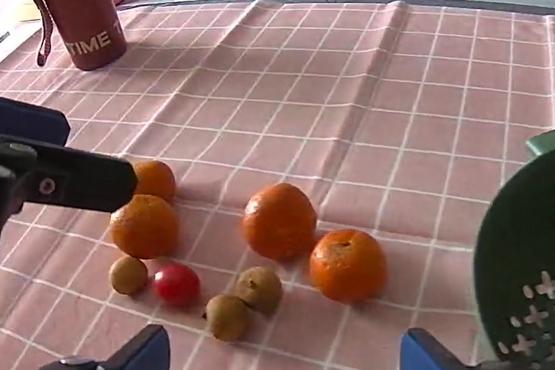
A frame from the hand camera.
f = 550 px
The green colander is where the pink checked cloth at column 441, row 95 needs to go. Does it have to move closer to the camera or farther from the camera? -> closer
The cherry tomato at column 175, row 283 wider than 0.06 m? True or false? -> False
The cherry tomato at column 175, row 283: which way does the pink checked cloth at column 441, row 95 have to move to get there, right or left? -> left
In terms of the image's left and right, which way does the green colander go to reach the cherry tomato at column 175, row 283? -> left
The cherry tomato at column 175, row 283 doesn't move. Which direction in the frame, up or down, does the pink checked cloth at column 441, row 95 have to travel to reach it? -> down
is the pink checked cloth at column 441, row 95 down or up from the green colander in the photo? one word answer -> up
